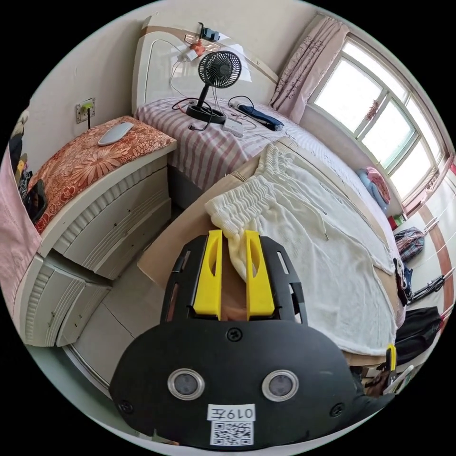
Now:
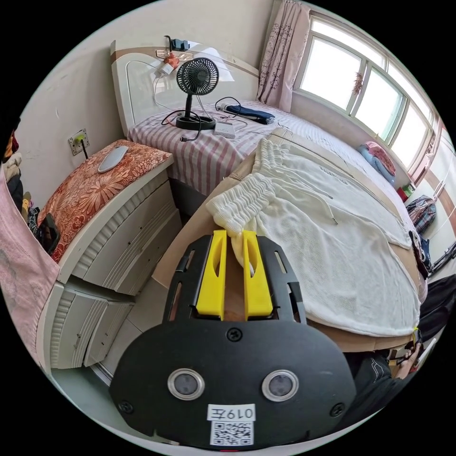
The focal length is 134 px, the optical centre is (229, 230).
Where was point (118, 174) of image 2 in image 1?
[117, 150]
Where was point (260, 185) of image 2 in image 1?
[262, 188]
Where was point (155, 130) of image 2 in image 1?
[164, 113]
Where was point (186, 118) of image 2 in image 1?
[198, 108]
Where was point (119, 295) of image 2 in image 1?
[98, 277]
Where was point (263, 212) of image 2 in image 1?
[262, 215]
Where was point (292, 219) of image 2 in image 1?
[289, 227]
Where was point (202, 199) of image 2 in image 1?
[197, 192]
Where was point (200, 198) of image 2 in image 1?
[195, 191]
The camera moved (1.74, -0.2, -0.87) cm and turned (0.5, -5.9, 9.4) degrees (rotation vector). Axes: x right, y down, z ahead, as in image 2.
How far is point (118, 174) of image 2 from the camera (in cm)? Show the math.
In image 1: (117, 150)
Lens distortion: too large to triangulate
Estimated depth ~ 36.6 cm
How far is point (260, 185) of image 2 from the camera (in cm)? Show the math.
In image 1: (262, 188)
Lens distortion: small
Corrected for the turn = (262, 188) rotated by (-0.5, 5.9, -9.4) degrees = (269, 182)
Shift in x = 269 - 260 = 9 px, too small to triangulate
Estimated depth ~ 29.3 cm
